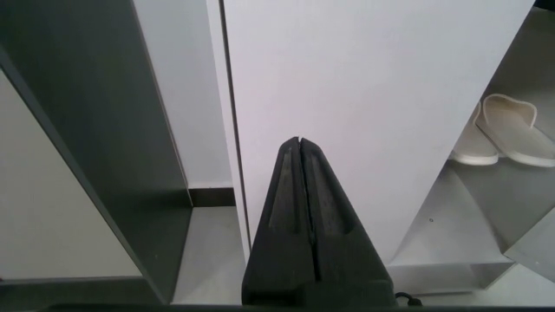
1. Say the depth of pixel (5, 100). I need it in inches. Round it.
~11 in
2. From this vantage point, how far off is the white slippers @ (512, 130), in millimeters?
~445 mm
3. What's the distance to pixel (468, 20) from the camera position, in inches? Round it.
~9 in
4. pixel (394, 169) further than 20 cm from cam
yes
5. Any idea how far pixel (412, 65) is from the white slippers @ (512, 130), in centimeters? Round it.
~32 cm
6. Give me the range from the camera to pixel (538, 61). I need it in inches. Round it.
~18 in
